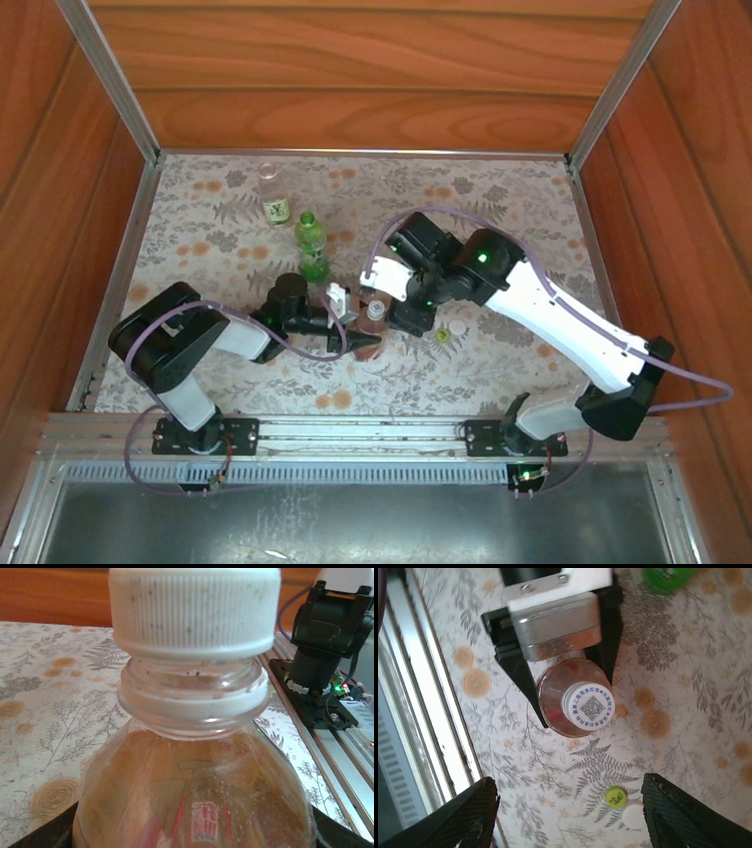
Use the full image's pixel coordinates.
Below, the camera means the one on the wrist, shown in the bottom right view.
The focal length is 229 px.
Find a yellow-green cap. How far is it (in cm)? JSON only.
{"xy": [616, 796], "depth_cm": 32.5}
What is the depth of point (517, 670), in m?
0.170
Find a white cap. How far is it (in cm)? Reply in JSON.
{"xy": [633, 816], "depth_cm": 33.3}
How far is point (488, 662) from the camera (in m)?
0.318
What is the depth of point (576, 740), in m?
0.329
